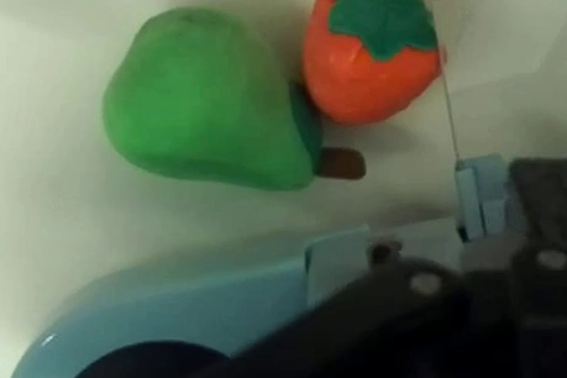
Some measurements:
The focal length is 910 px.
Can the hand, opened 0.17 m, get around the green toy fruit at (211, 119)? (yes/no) yes
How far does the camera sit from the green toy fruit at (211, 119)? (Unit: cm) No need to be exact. Maybe 30 cm.
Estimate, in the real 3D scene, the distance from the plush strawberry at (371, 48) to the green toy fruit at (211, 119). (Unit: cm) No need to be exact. Somewhere around 6 cm.
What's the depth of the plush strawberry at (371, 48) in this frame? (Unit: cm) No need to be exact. Approximately 31 cm.
